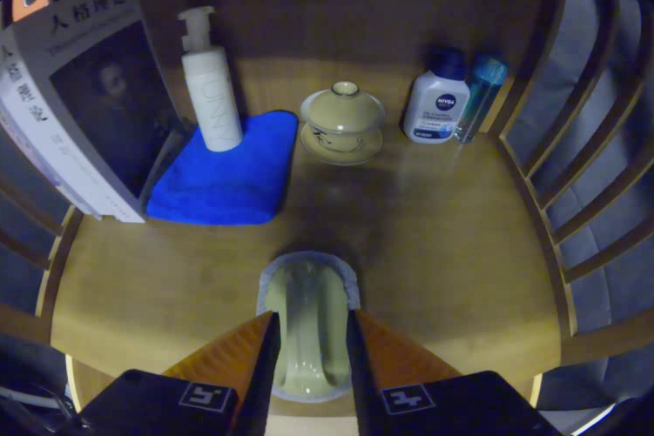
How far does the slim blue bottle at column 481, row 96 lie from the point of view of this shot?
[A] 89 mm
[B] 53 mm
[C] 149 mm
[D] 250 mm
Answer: D
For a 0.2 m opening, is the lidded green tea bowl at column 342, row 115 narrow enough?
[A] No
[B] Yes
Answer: B
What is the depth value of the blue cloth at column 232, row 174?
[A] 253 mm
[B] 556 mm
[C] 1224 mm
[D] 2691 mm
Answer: A
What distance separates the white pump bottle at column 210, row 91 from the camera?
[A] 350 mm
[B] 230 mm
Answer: B
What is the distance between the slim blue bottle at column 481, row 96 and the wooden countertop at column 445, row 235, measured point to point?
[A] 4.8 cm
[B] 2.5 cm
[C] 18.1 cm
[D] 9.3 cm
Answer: C
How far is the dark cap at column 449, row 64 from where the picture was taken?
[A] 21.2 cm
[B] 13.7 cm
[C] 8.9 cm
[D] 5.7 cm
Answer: A
